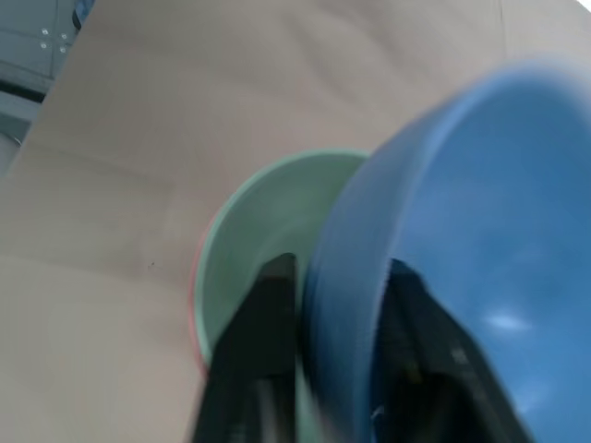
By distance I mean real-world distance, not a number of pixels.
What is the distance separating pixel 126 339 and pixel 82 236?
53 millimetres

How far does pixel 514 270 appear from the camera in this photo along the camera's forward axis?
0.468 feet

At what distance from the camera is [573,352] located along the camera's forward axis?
0.468ft

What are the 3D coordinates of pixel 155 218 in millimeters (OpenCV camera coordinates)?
(-71, -2, 191)

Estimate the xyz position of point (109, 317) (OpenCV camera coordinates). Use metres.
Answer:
(-0.085, 0.045, 0.169)

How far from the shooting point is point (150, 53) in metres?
0.22

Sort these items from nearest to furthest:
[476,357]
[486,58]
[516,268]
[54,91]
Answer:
[476,357], [516,268], [54,91], [486,58]

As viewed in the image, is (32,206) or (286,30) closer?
(32,206)

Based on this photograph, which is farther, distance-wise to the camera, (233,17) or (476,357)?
(233,17)

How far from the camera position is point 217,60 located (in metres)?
0.24

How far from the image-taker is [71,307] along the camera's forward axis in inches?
6.43

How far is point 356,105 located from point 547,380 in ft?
0.70

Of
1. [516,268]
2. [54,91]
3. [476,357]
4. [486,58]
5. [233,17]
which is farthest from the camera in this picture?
[486,58]

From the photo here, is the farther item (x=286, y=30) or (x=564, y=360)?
(x=286, y=30)

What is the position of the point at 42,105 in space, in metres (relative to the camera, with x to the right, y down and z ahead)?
(-0.127, -0.059, 0.184)

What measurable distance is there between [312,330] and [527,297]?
0.12 metres

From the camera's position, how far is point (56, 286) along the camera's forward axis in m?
0.16

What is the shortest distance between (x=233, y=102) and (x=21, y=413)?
0.627ft

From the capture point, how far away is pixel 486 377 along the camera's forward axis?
0.198 feet

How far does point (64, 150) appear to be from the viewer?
0.18 metres

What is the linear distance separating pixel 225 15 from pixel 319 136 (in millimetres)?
105

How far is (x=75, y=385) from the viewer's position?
6.11 inches

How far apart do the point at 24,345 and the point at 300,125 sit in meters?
0.20
